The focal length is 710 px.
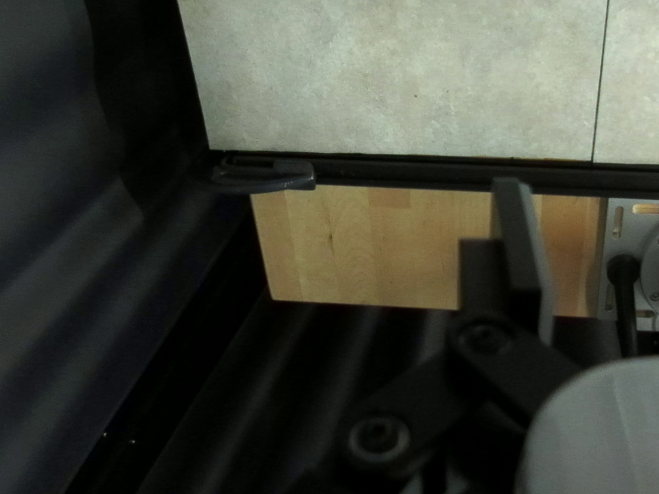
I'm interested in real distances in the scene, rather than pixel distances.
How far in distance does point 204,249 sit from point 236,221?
12.0cm

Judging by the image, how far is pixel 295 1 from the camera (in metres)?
0.49

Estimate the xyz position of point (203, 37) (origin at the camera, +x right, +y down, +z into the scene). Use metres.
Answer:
(-0.091, -0.154, 0.528)

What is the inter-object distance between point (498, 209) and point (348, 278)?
50.6 cm

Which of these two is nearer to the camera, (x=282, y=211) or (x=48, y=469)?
(x=282, y=211)

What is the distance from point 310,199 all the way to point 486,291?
1.574 feet

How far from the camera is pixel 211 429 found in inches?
33.35

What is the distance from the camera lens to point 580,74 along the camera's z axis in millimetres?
472

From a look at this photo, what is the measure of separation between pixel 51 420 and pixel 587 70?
60.2 cm

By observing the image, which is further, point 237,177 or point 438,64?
point 237,177

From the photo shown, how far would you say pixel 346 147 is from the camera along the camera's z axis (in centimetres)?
55.3

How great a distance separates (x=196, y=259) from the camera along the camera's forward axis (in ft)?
3.29

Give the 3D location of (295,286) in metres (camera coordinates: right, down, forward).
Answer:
(-0.029, 0.036, 0.654)

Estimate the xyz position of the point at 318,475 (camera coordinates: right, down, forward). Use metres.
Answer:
(-0.001, 0.031, 0.097)

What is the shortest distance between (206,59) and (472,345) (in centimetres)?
47.5

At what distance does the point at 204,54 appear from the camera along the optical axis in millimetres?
536

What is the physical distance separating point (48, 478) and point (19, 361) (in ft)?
0.52

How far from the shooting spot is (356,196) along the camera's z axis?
58.0 centimetres

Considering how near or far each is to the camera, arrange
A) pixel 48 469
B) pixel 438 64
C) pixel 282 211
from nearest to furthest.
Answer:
1. pixel 438 64
2. pixel 282 211
3. pixel 48 469

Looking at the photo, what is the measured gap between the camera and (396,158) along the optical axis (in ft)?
1.79

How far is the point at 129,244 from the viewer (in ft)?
2.68

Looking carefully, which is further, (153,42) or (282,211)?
(153,42)

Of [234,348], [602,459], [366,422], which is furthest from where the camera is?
[234,348]
